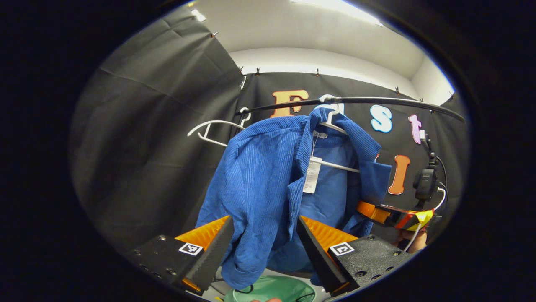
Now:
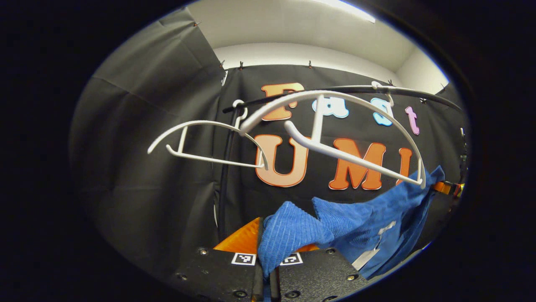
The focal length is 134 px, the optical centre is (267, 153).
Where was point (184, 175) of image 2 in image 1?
[204, 159]
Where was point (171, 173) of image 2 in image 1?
[193, 156]
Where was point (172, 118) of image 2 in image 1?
[199, 115]
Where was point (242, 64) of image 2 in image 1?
[258, 71]
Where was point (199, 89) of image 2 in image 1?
[221, 93]
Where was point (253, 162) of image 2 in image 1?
hidden
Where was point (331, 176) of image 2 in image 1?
hidden
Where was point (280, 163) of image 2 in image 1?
hidden
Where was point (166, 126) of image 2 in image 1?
[193, 122]
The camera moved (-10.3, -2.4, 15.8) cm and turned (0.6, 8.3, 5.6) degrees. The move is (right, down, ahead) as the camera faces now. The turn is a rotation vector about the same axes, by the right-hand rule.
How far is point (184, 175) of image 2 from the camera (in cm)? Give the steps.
Same point in image 1: (204, 159)
Lens distortion: too large to triangulate
Estimated depth ≈ 54.4 cm
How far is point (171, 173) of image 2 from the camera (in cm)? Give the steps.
Same point in image 1: (193, 156)
Lens distortion: too large to triangulate
Estimated depth ≈ 46.8 cm
